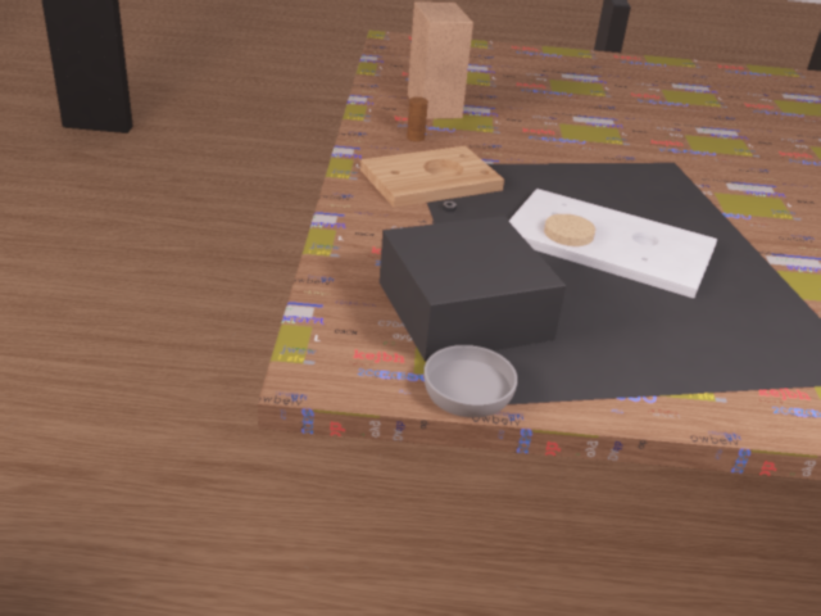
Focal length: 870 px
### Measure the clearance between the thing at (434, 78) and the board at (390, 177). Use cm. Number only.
11.6

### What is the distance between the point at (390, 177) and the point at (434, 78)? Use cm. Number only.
22.0

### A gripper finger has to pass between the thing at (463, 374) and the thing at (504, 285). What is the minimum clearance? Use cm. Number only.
0.5

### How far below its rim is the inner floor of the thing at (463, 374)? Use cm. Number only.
1.2

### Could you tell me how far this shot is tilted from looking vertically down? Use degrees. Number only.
55

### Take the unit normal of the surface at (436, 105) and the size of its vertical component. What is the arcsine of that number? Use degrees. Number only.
0

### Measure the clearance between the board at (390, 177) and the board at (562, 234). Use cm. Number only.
3.9

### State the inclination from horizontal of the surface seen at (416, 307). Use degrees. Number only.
90

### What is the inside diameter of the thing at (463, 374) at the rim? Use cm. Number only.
7.1

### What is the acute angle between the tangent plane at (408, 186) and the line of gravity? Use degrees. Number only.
89

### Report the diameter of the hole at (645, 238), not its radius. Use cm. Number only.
2.8

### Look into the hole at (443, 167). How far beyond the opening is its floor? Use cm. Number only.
1.0

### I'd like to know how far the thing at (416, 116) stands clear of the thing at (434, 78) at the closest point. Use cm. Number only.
5.2

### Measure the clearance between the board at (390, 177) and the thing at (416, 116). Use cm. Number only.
5.4

